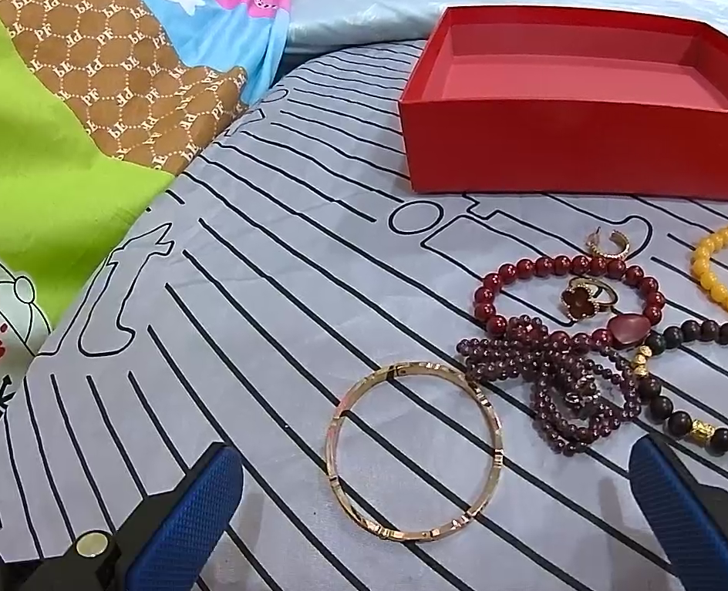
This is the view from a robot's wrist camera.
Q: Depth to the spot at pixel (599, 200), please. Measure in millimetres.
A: 202 millimeters.
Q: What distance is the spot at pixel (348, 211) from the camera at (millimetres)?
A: 231 millimeters.
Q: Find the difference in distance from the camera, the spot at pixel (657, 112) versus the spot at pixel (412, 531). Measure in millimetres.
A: 45 millimeters.
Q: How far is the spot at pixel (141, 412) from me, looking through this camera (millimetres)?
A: 167 millimeters.
